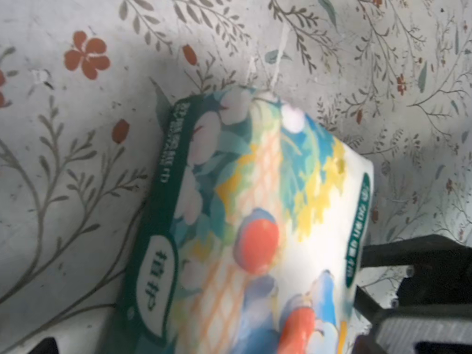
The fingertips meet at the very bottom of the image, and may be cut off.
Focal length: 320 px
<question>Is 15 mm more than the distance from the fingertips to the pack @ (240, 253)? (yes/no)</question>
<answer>No.</answer>
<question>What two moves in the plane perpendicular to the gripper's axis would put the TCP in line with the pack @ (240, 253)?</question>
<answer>11 mm to the right, 23 mm up.</answer>
